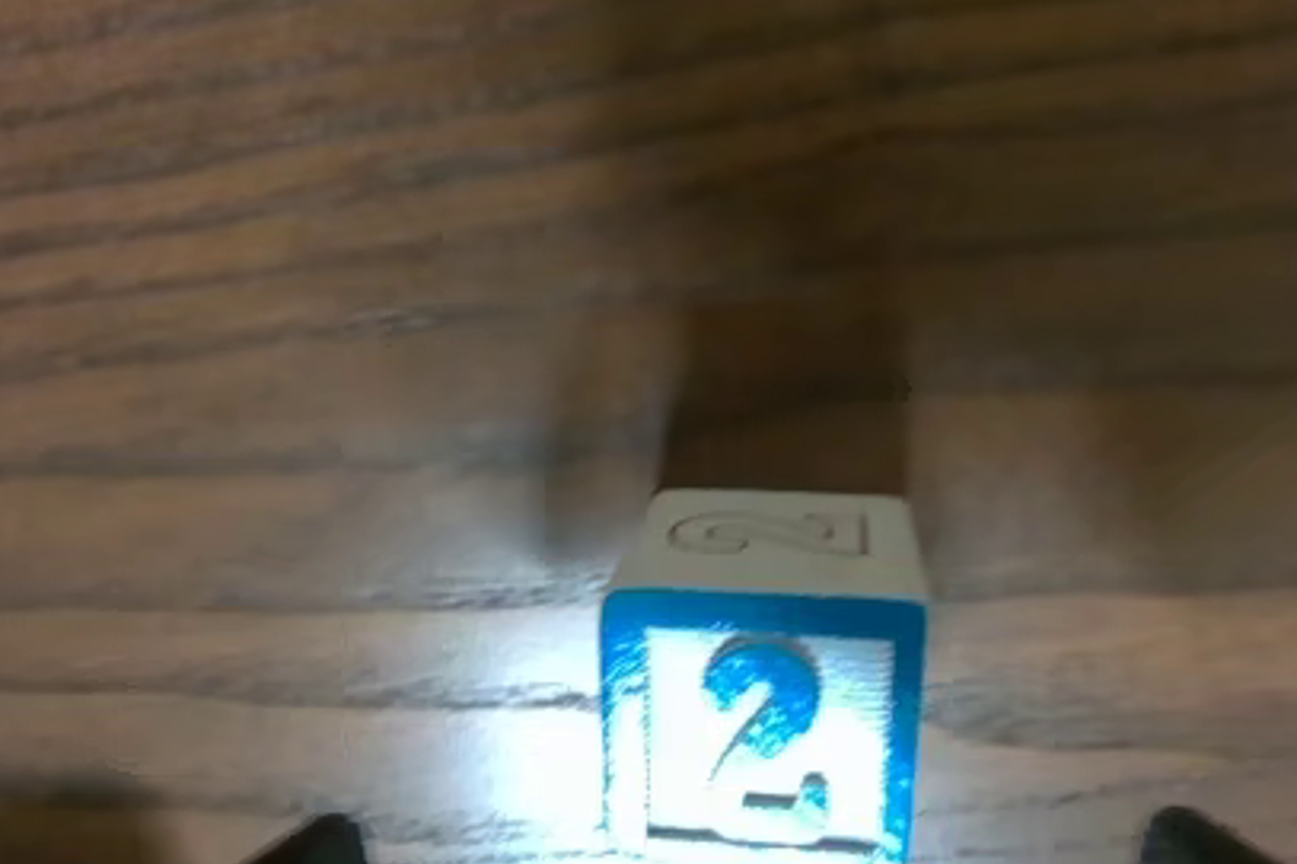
The width of the block at (766, 594) is 1.1 inches.
In camera coordinates, the block at (766, 594) has a depth of 3.6 inches.
